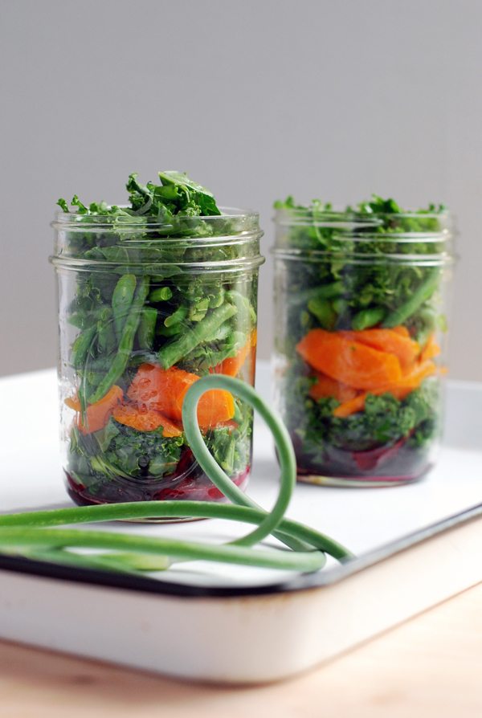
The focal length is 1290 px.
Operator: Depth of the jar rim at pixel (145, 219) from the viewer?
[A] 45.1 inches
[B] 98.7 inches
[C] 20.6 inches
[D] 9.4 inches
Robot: [C]
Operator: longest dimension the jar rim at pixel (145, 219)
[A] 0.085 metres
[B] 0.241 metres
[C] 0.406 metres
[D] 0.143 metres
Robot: [A]
